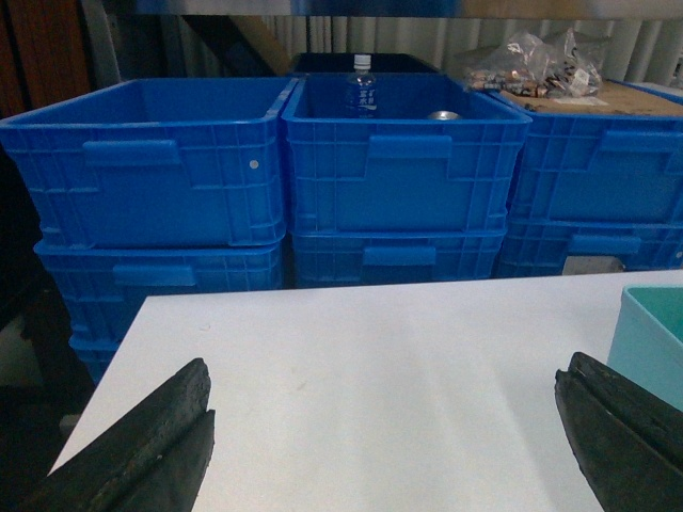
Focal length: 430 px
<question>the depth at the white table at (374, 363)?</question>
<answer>18.1 in</answer>
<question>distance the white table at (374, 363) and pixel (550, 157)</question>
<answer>15.3 in</answer>
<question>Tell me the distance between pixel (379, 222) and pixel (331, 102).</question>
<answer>16.2 in</answer>
